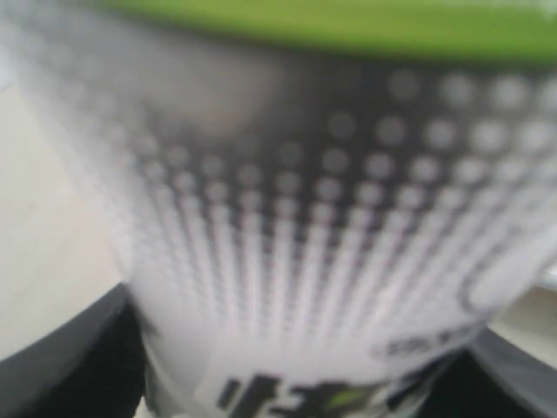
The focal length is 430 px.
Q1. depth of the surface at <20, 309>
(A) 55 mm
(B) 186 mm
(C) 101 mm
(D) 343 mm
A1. B

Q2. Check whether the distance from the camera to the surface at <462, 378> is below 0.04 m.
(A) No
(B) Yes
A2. A

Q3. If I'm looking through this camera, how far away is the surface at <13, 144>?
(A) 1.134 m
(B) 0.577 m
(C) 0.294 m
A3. C

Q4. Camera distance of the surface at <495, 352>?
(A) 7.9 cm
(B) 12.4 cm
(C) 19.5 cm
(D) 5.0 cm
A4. A

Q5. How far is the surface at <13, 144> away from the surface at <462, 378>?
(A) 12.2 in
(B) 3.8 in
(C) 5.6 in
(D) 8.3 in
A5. A

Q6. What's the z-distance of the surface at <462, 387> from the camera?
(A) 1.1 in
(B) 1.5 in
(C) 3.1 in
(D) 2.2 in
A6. C

